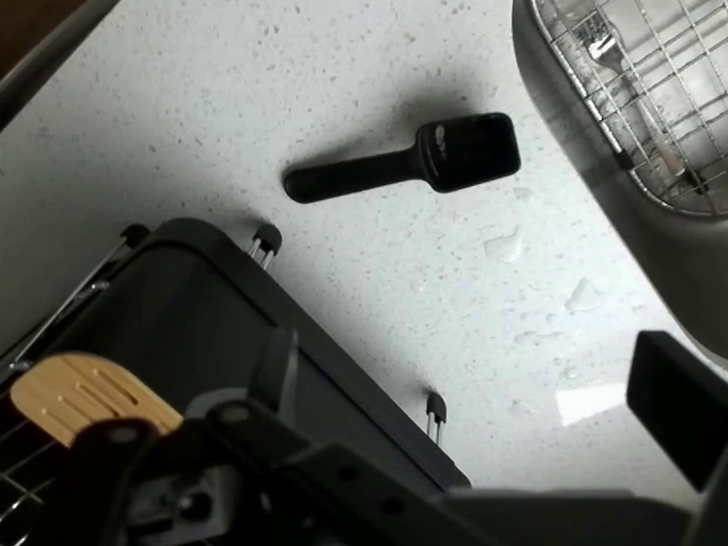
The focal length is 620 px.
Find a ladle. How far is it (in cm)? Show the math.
Pixel: (404, 158)
Edge pixels: (291, 199), (515, 136)
Apparent size = √((515 − 291)² + (199 − 136)²) = 233 px
Real size ≈ 14.6 cm
Distance from the camera = focal length × real size / apparent size = 620 × 14.6 / 233 = 38.8 cm
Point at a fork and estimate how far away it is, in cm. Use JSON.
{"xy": [601, 47], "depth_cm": 55.2}
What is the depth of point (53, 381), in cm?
28.3
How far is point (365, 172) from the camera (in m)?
0.38
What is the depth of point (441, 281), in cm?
44.0
